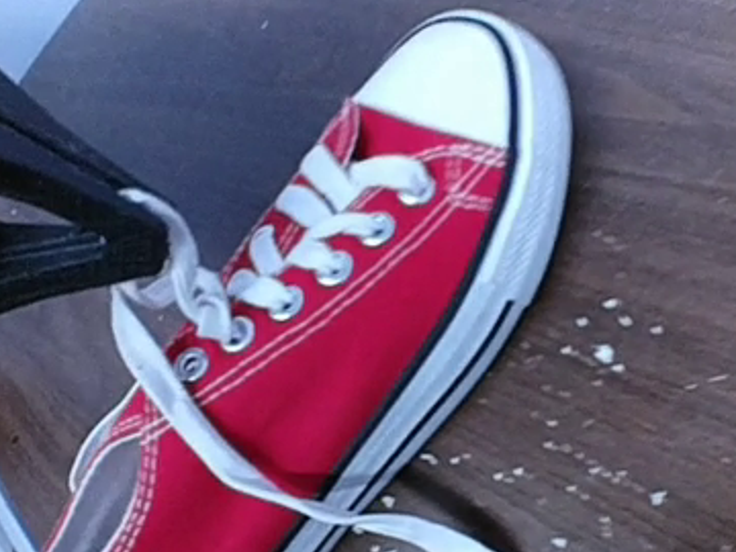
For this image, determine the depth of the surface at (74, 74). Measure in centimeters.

around 51.9 cm

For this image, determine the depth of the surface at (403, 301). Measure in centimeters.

around 18.3 cm

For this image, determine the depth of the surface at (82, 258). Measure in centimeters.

around 16.3 cm

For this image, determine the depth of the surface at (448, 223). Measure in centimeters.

around 18.7 cm

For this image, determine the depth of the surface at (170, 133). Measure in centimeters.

around 37.5 cm

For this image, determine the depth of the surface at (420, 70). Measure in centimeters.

around 21.3 cm

